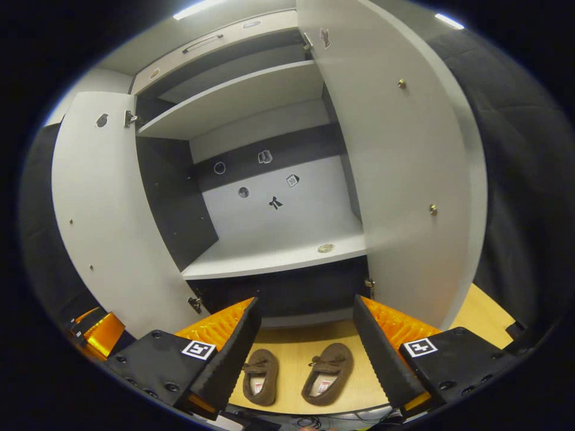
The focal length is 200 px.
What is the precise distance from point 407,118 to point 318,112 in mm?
538

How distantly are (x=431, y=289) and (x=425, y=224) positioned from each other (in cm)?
6.3

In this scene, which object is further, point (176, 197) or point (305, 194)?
point (305, 194)

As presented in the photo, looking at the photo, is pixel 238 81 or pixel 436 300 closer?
pixel 436 300

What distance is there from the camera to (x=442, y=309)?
0.297 ft

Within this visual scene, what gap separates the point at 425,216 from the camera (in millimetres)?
113

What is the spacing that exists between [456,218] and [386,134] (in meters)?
0.105

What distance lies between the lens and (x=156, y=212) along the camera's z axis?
41.9cm

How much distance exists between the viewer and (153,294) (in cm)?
31.4

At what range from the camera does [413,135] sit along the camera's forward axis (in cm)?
9.7

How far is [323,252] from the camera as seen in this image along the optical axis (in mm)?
388

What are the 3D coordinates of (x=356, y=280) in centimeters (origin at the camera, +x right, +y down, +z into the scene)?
(20.4, 22.3, 51.8)

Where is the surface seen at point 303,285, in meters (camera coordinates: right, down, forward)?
(0.049, 0.250, 0.565)

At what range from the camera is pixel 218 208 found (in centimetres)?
66.7

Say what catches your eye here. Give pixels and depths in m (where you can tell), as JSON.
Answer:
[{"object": "wooden floor", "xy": [478, 317]}, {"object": "shoe cabinet", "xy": [281, 251], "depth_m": 0.453}]

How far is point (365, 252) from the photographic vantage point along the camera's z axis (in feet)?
1.150

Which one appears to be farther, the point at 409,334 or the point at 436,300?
the point at 436,300

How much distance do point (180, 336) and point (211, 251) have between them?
21.75 inches
